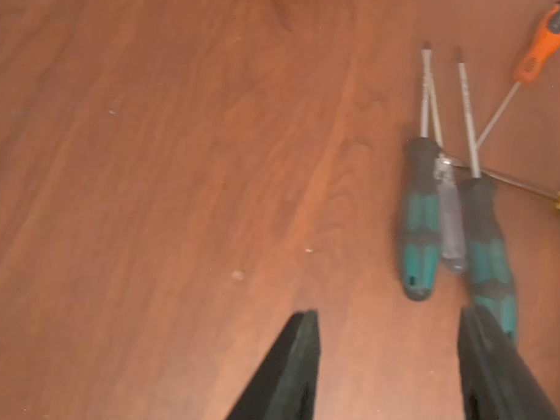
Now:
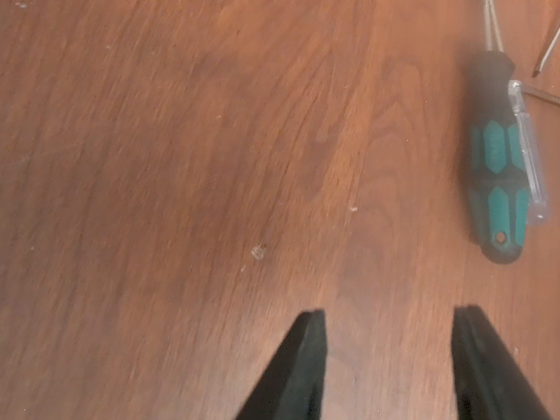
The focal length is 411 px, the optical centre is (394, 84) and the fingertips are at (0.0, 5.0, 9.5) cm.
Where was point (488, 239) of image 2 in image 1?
[404, 281]
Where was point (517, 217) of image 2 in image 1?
[426, 266]
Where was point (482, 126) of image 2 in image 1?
[407, 194]
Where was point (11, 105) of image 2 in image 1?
[102, 172]
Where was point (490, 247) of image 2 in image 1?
[405, 287]
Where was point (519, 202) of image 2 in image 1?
[428, 255]
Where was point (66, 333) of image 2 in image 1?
[118, 314]
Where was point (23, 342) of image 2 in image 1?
[96, 317]
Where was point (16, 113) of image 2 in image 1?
[104, 177]
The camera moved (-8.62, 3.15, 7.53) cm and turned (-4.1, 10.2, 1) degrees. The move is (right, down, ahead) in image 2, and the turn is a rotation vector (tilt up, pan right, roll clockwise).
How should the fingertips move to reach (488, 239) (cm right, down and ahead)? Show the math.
Match in image 1: (404, 281)
Lens distortion: small
With the camera's turn undone = (404, 281) rotated by (4.1, -10.2, -1) degrees = (334, 248)
Parallax in x = 334 - 488 = -154 px
Pixels from centre = 334 - 394 = -60 px
Depth = (focal length · move right - pixels from centre · move ahead) / parallax = (411 · (-8.62) - (-60) · 7.53) / (-154) = (-3542.82 - (-451.8)) / (-154) = -3091.02 / (-154) = 20.1 cm
Right of the camera ≈ 4.6 cm
Down from the camera ≈ 7.1 cm
Offset = (right, down, depth) - fingertips = (4.6, 7.1, 20.1) - (0.0, 5.0, 9.5) = (4.6, 2.1, 10.6) cm
Between the fingers? no
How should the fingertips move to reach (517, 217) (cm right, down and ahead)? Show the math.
Match in image 1: (426, 266)
Lens distortion: small
With the camera's turn undone = (426, 266) rotated by (4.1, -10.2, -1) degrees = (356, 232)
Parallax in x = 356 - 517 = -161 px
Pixels from centre = 356 - 394 = -38 px
Depth = (focal length · move right - pixels from centre · move ahead) / parallax = (411 · (-8.62) - (-38) · 7.53) / (-161) = (-3542.82 - (-286.14)) / (-161) = -3256.68 / (-161) = 20.2 cm
Right of the camera ≈ 6.1 cm
Down from the camera ≈ 6.1 cm
Offset = (right, down, depth) - fingertips = (6.1, 6.1, 20.2) - (0.0, 5.0, 9.5) = (6.1, 1.1, 10.7) cm
Between the fingers? no
